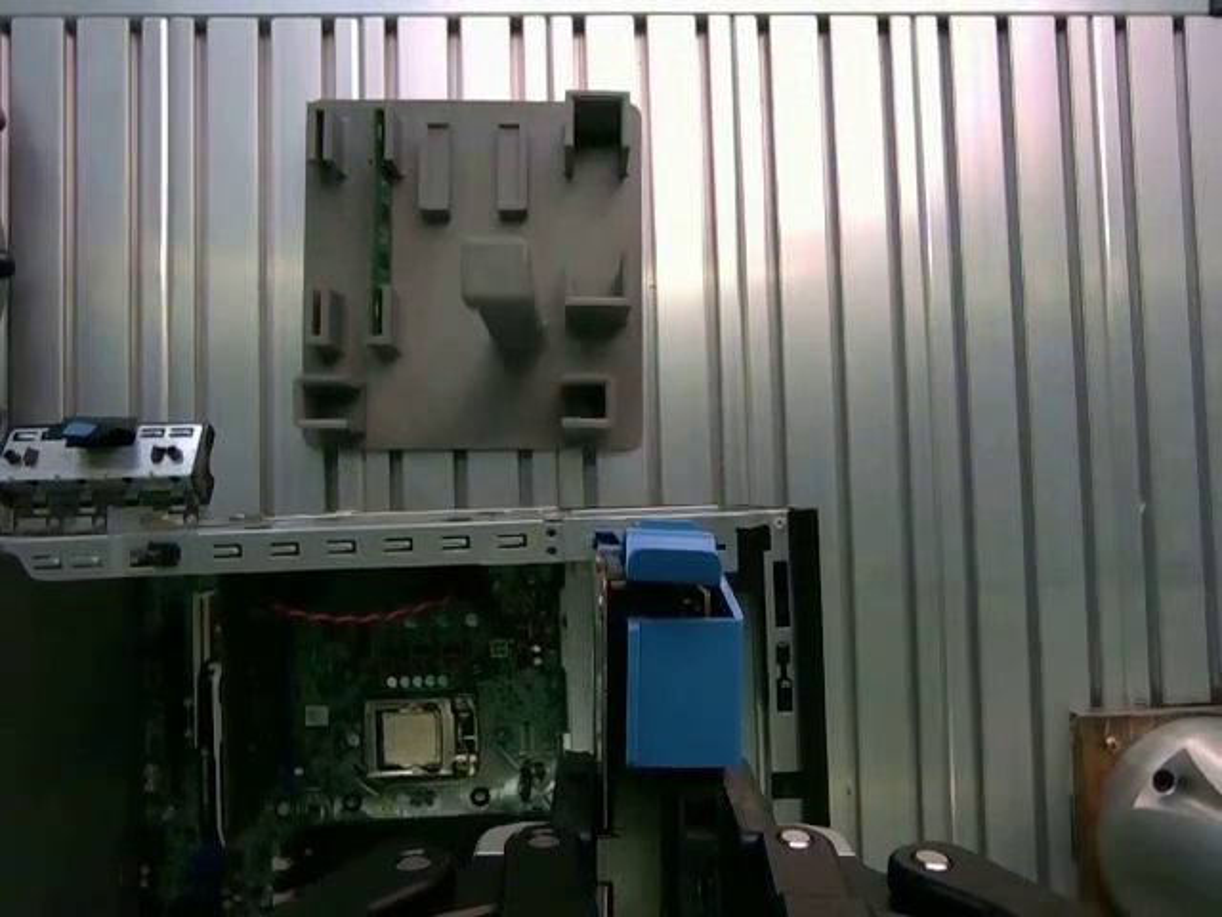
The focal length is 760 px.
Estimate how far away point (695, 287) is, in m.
0.475
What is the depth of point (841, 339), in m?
0.478
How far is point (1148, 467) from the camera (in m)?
0.480
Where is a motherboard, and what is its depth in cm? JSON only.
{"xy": [354, 702], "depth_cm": 44.0}
